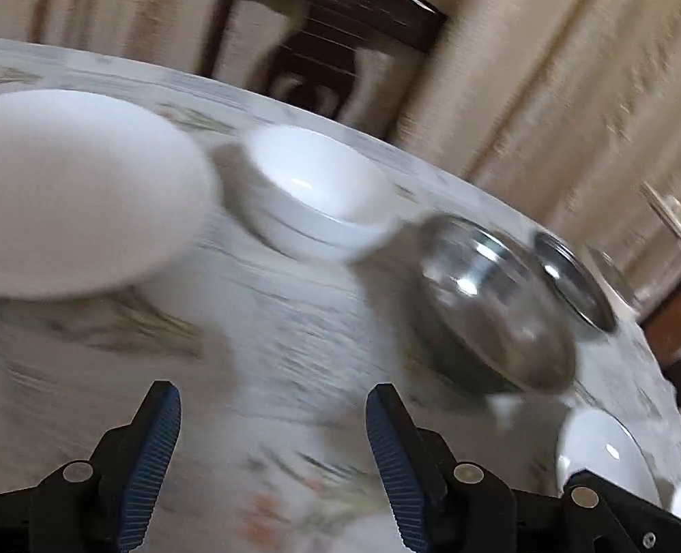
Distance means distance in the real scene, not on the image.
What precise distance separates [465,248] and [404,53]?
52.9 cm

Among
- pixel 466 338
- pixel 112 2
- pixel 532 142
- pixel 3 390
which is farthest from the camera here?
pixel 532 142

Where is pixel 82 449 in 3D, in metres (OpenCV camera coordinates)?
(-0.096, 0.067, 0.128)

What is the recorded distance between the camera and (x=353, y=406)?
21.1 centimetres

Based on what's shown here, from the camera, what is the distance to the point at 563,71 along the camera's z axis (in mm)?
621

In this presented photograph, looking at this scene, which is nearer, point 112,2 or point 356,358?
point 356,358

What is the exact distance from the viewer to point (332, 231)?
240 mm

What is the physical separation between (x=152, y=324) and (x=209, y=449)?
6.7 centimetres

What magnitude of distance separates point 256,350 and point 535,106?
2.358 feet

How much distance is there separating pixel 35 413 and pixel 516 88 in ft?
2.360

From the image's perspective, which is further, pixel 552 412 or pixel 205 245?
pixel 552 412

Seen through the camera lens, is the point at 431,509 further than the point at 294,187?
No

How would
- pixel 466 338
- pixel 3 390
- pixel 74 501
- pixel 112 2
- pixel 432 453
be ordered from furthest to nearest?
pixel 112 2 → pixel 466 338 → pixel 3 390 → pixel 432 453 → pixel 74 501

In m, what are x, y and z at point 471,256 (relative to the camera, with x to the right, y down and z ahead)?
(0.099, -0.015, 0.306)

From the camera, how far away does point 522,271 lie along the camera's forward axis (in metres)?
0.330

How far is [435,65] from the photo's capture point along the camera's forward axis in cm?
59.3

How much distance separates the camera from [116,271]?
0.167 m

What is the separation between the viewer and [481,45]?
21.81 inches

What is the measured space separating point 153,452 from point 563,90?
959 mm

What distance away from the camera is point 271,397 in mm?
191

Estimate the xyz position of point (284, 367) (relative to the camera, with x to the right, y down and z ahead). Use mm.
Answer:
(-28, 46, 207)

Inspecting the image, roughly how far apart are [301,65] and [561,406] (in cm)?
61.6

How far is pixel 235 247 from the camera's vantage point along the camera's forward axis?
251mm
